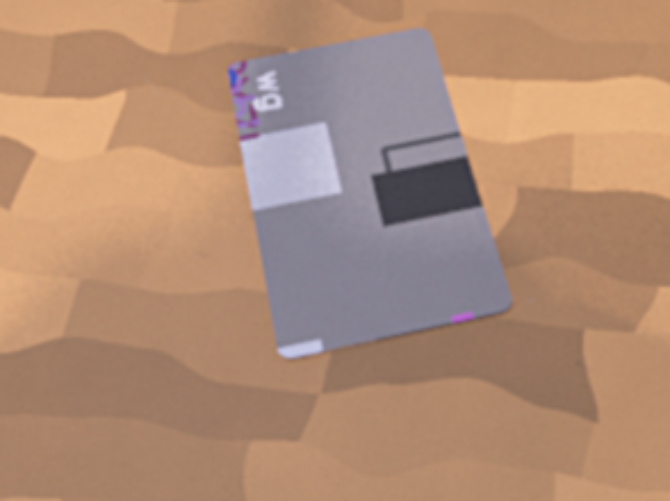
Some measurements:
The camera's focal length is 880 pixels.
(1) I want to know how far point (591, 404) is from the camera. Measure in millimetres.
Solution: 182 mm.
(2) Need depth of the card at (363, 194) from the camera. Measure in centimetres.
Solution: 21.4 cm.
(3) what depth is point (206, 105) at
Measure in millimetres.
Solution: 233 mm.
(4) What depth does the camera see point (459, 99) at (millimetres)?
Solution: 227 mm.
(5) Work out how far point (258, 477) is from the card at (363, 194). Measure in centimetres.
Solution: 7.2 cm.
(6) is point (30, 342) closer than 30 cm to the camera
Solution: Yep.
